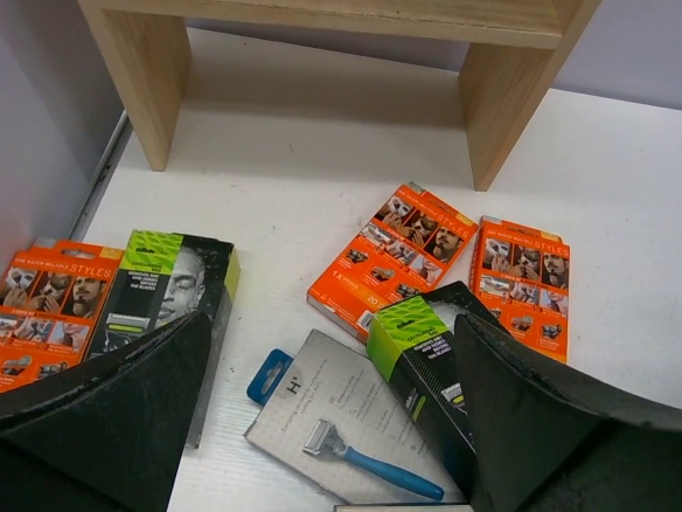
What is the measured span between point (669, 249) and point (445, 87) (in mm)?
355

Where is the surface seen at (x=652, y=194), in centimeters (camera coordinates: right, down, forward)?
(40.2, -7.9, 58.2)

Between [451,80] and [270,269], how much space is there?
0.388 meters

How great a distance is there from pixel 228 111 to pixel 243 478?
1.410ft

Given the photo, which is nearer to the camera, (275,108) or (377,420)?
(377,420)

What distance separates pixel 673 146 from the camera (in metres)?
0.627

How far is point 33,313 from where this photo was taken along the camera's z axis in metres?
0.420

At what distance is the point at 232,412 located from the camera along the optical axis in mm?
417

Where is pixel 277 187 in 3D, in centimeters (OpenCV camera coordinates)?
(-7.4, -8.0, 54.0)

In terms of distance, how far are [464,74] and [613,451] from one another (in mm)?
639

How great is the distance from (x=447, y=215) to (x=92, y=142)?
0.427 m

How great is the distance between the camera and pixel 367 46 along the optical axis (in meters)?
0.656

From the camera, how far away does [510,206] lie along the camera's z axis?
0.555 m

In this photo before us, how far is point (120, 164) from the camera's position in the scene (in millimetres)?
540

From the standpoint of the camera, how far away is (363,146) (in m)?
0.581

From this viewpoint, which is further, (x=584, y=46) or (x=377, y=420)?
(x=584, y=46)

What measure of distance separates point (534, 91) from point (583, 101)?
0.988 ft

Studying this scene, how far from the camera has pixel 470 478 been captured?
0.327m

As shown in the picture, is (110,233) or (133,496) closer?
(133,496)

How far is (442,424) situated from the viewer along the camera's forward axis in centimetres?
33.3

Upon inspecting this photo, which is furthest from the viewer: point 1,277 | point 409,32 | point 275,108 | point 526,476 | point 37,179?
point 275,108

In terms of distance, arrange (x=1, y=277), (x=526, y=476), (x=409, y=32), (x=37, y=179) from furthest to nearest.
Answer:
(x=37, y=179) → (x=1, y=277) → (x=409, y=32) → (x=526, y=476)

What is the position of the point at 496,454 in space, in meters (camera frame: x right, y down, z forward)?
(0.037, 0.046, 0.105)
